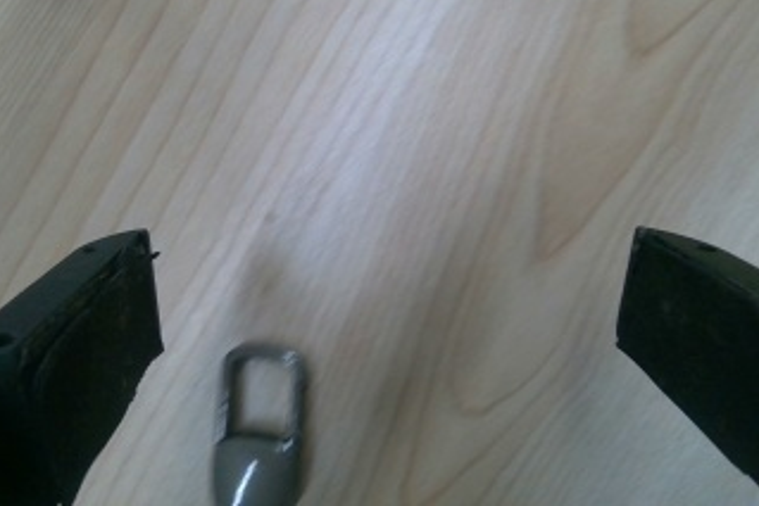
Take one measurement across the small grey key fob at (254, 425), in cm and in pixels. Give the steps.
True size ≈ 2.0 cm
Opposite edges: (224, 424), (300, 428)
Size in pixels = sqrt((300 - 224)^2 + (428 - 424)^2) = 76 px
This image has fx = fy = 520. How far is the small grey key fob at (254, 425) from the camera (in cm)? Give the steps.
Depth = focal length * true size / size in pixels = 520 * 2.0 / 76 = 13.7 cm
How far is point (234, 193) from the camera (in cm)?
13.7
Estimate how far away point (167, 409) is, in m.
0.136
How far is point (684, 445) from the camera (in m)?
0.119
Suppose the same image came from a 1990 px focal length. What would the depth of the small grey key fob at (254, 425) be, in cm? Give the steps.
Depth = focal length * true size / size in pixels = 1990 * 2.0 / 76 = 52.4 cm
